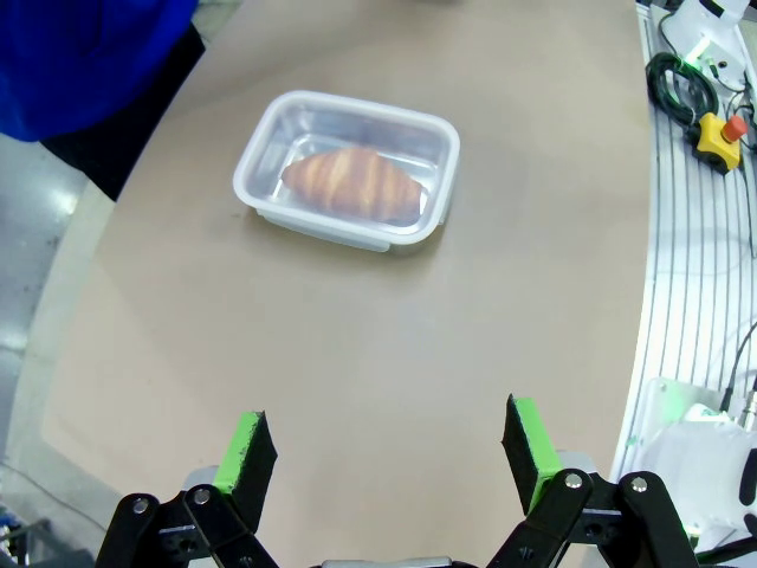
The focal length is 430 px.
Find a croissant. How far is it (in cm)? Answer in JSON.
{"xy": [356, 182], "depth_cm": 39.1}
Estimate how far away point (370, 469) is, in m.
0.358
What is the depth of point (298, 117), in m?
0.421
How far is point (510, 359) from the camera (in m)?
0.378
